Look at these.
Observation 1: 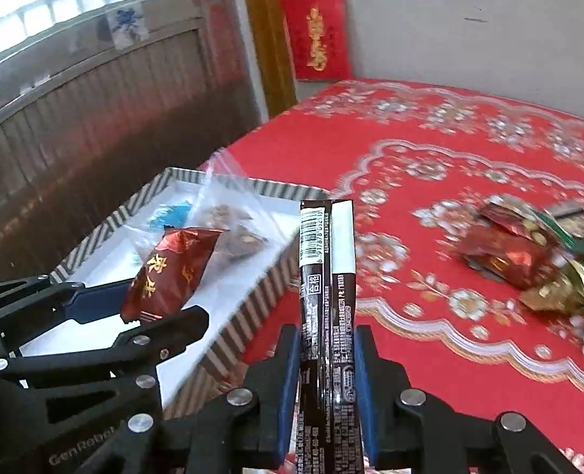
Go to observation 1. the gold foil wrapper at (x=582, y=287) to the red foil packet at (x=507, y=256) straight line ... 3 in.
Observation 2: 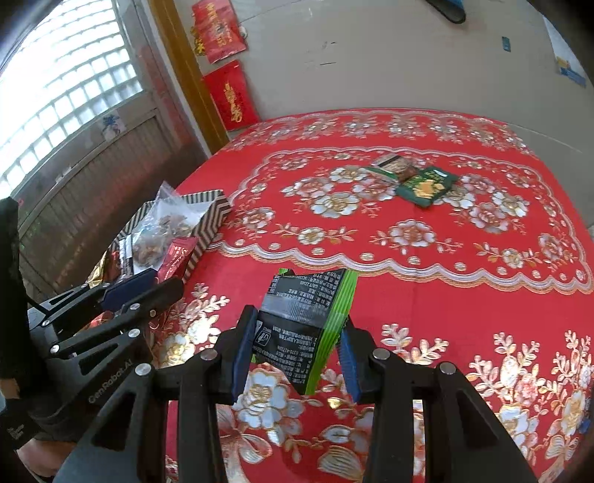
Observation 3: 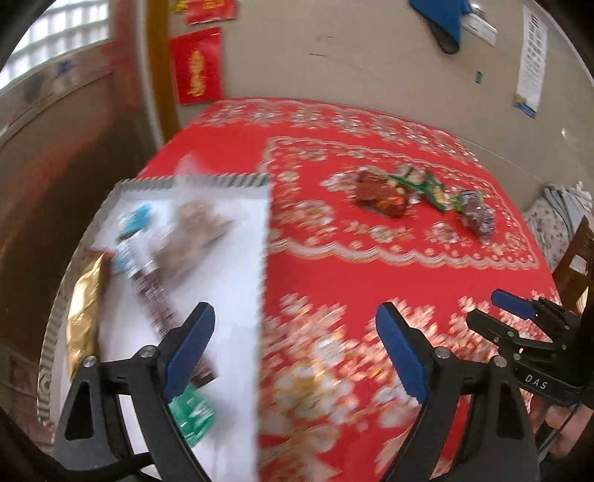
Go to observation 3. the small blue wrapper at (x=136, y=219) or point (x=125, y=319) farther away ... The small blue wrapper at (x=136, y=219).
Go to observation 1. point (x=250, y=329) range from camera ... 9 in.
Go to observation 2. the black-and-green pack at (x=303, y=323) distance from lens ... 4 in.
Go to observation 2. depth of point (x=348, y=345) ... 3 in.
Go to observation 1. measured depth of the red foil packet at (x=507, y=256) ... 8 in.
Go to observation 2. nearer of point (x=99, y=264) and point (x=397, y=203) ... Point (x=397, y=203).
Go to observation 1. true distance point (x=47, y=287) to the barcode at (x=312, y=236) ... 6 in.
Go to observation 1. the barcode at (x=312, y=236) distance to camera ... 6 in.
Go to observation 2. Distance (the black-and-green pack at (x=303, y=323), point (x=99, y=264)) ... 16 in.
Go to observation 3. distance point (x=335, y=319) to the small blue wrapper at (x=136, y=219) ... 10 in.
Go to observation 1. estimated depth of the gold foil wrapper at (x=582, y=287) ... 7 in.
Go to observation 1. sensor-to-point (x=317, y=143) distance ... 18 in.
